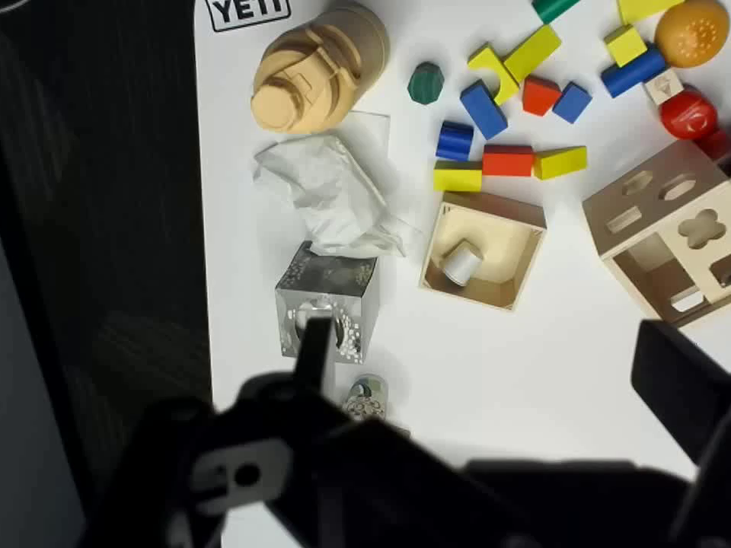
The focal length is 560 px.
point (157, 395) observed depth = 2255 millimeters
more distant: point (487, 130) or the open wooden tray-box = the open wooden tray-box
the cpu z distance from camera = no cpu visible
